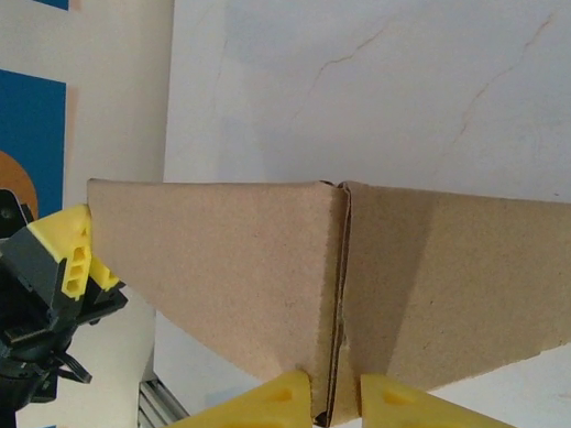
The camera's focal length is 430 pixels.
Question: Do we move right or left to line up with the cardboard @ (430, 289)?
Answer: right

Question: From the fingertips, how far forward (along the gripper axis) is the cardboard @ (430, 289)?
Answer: 19 mm

